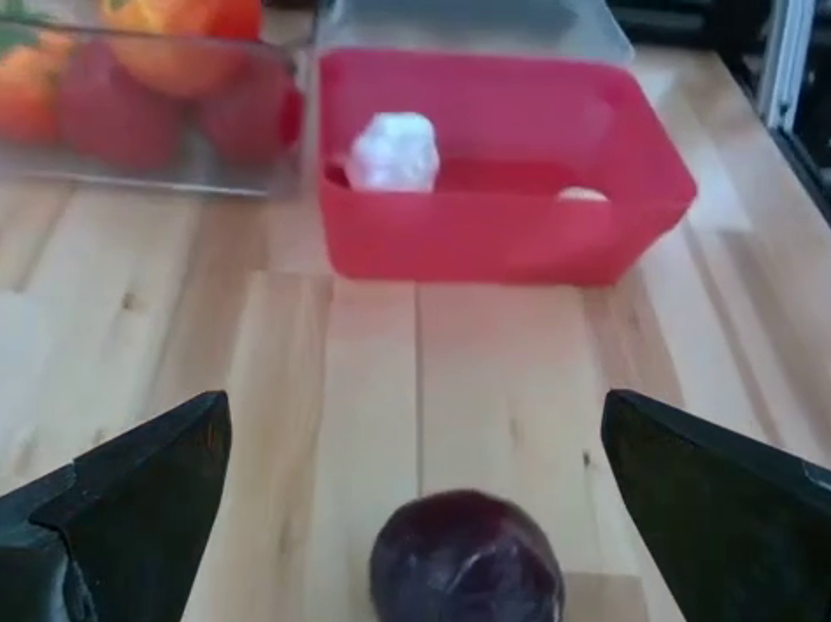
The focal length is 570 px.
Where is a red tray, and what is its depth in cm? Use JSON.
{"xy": [547, 128], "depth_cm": 36.2}
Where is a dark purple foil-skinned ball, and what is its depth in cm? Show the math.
Pixel: (467, 575)
Edge pixels: (370, 560), (556, 560)
Size in pixels = 556 − 370 = 186 px
Actual size ≈ 6.1 cm
Distance = focal length × actual size ÷ size in pixels = 570 × 6.1 ÷ 186 = 18.7 cm
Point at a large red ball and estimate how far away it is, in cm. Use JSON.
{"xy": [120, 121], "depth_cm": 29.4}
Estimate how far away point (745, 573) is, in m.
0.07
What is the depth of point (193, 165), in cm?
32.0
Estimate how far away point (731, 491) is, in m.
0.07
